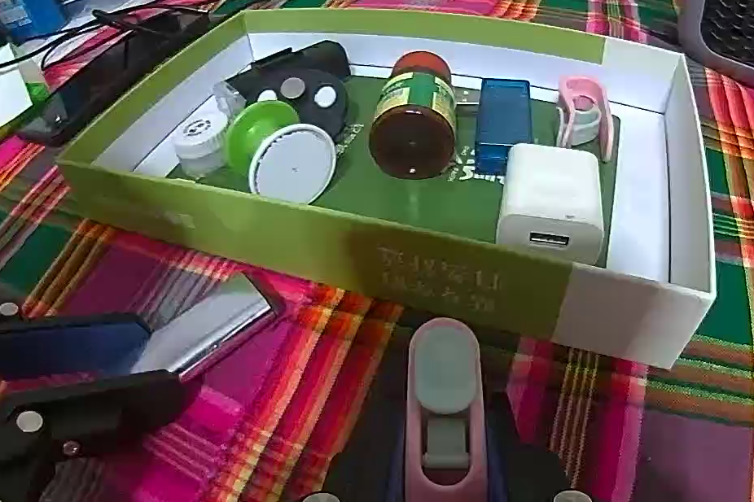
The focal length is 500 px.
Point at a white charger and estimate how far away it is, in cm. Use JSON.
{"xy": [553, 205], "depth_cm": 14.8}
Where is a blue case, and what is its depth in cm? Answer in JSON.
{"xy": [504, 124], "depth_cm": 18.4}
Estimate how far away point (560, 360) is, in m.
0.139
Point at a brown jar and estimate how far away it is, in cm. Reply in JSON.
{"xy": [414, 120], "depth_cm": 16.7}
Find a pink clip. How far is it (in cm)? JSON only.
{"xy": [444, 412], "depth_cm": 10.7}
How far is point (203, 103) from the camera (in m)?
0.238
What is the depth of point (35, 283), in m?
0.165
